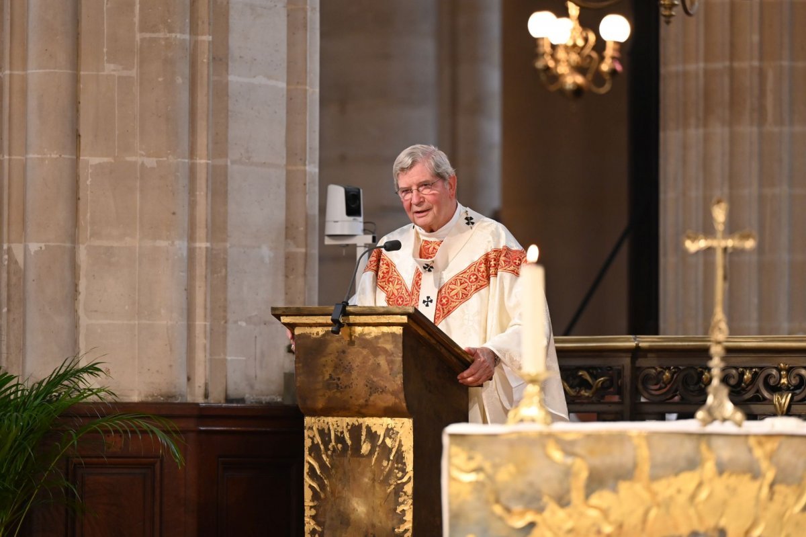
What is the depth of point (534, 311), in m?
5.469
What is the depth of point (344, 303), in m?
9.008
